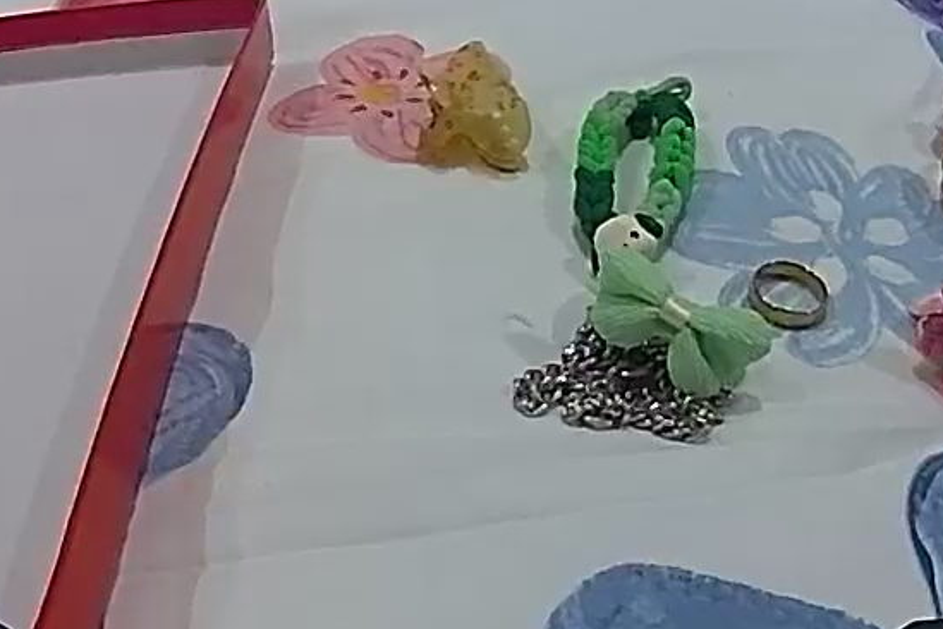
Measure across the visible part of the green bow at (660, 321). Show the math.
Physical size ≈ 4.2 cm
Endpoints: (596, 285), (746, 369)
Apparent size = √((746 - 596)² + (369 - 285)²) = 172 px
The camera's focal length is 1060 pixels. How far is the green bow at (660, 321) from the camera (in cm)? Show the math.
Depth = focal length · physical size / apparent size = 1060 · 4.2 / 172 = 25.9 cm
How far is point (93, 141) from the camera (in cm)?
35.2
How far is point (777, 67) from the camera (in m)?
0.368
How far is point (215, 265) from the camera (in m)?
0.295
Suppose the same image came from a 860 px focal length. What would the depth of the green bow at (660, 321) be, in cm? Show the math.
Depth = focal length · physical size / apparent size = 860 · 4.2 / 172 = 21.0 cm
